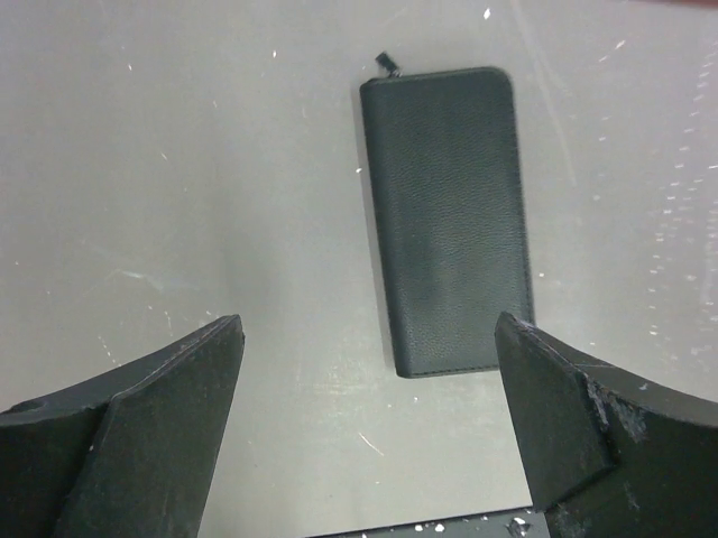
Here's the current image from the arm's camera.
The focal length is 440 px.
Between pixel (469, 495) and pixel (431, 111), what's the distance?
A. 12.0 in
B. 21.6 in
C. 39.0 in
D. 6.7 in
A
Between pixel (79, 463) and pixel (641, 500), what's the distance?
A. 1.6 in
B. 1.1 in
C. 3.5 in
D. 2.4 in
C
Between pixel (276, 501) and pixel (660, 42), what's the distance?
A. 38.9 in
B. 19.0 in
B
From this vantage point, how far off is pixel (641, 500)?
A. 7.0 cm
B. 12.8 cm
A
